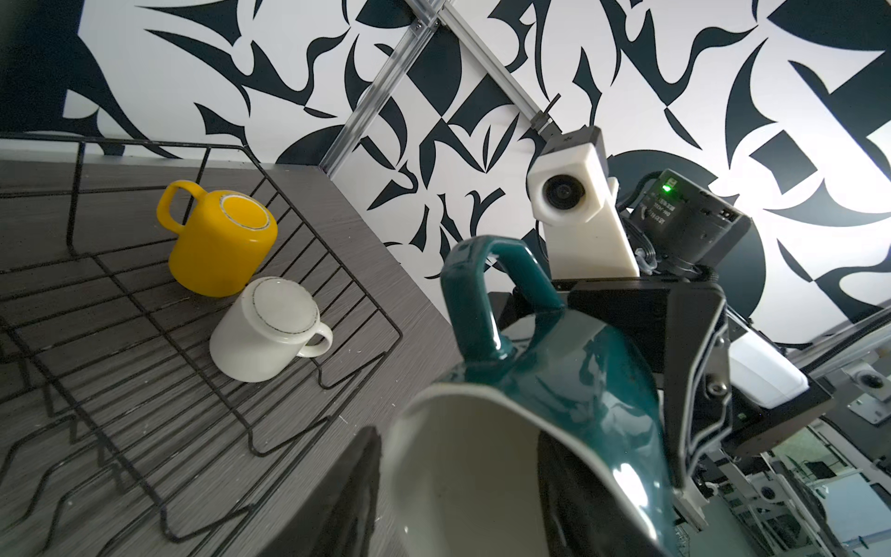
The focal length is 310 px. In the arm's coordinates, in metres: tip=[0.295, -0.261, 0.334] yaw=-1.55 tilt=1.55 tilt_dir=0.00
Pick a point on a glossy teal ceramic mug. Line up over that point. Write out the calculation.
Glossy teal ceramic mug: at (578, 377)
Where the gripper would land: below the image
Offset right in the image ≈ 0.012 m
Offset up in the image ≈ 0.005 m
Image right, in the arm's axes = (cos(yaw), sin(yaw)) = (cos(-1.55), sin(-1.55)) = (0.021, -1.000)
Image up, in the arm's axes = (-sin(yaw), cos(yaw)) = (1.000, 0.021)
Move = offset right · image right + offset up · image up = 0.012 · (0.021, -1.000) + 0.005 · (1.000, 0.021) = (0.005, -0.012) m
Target = tip + move = (0.295, -0.261) + (0.005, -0.012) = (0.300, -0.273) m
Distance to move = √(0.005² + (-0.012)²) = 0.013 m
Lined up to begin with (within 0.02 m)? 0.013 < 0.02, so yes
